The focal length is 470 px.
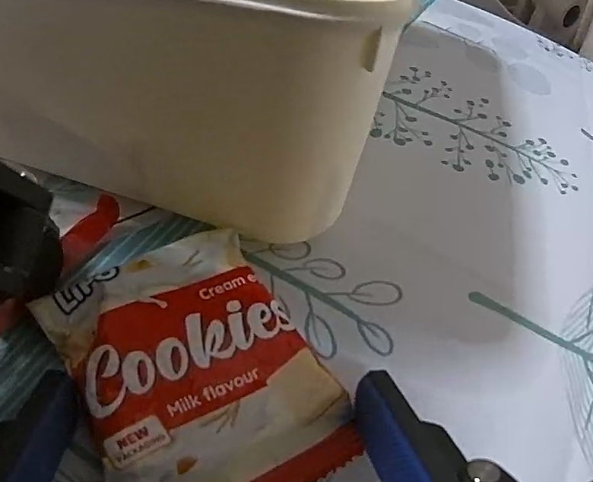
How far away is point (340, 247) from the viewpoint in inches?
6.23

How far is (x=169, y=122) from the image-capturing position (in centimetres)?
11.7

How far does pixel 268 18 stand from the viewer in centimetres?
8.6

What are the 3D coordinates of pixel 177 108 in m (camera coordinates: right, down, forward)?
(-0.030, -0.034, 0.112)

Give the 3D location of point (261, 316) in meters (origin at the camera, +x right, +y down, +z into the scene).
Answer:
(-0.009, 0.020, 0.121)

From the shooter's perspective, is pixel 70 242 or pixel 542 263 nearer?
pixel 70 242

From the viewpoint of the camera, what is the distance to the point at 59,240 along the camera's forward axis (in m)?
0.129

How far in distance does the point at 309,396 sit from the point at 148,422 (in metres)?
0.040

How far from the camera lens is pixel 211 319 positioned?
0.117m

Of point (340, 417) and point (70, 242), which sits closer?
point (340, 417)

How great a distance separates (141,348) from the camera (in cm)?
10.7

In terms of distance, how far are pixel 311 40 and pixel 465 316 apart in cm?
10.2

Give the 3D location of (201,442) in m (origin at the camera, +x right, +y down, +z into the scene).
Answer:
(-0.021, 0.047, 0.100)

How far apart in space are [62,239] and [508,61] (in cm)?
29.9

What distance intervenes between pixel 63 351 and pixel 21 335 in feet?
0.065

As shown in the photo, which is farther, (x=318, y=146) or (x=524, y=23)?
(x=524, y=23)

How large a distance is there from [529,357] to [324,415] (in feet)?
0.250

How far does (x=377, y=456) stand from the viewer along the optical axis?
10.0cm

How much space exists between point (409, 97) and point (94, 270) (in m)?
0.174

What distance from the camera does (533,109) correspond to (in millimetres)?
245

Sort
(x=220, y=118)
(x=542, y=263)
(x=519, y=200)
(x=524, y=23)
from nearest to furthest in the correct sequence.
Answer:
1. (x=220, y=118)
2. (x=542, y=263)
3. (x=519, y=200)
4. (x=524, y=23)

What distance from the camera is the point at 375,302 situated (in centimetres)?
14.6

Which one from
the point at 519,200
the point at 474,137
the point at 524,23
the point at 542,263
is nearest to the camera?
the point at 542,263
